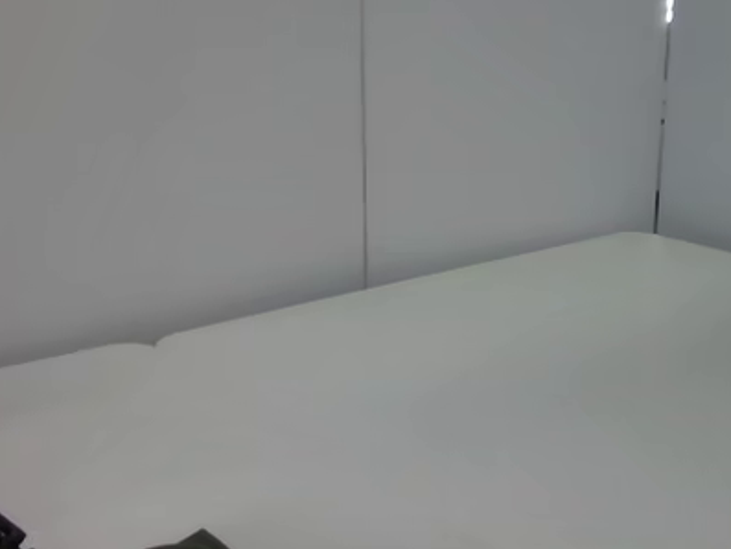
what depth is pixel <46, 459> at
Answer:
68.9 cm.
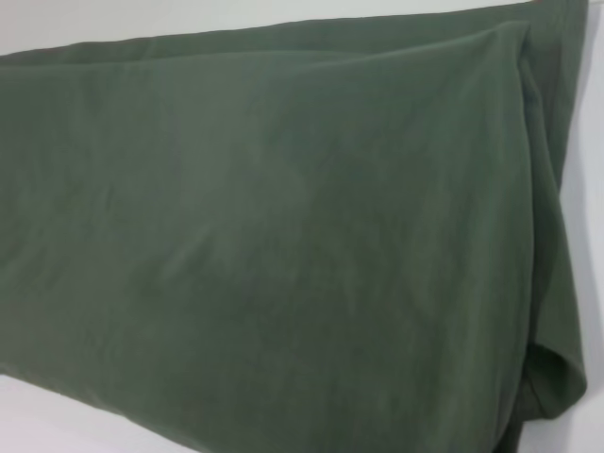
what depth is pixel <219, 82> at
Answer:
35.1 cm.
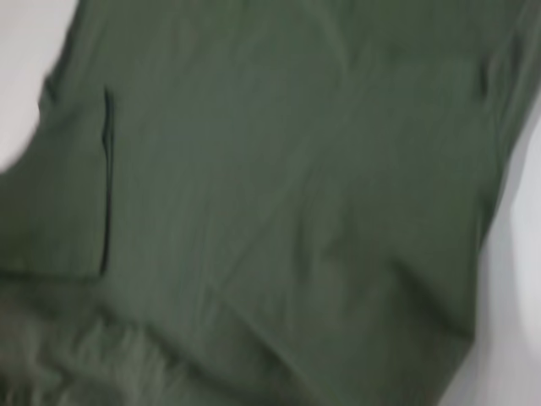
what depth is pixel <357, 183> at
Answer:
31.7 cm.
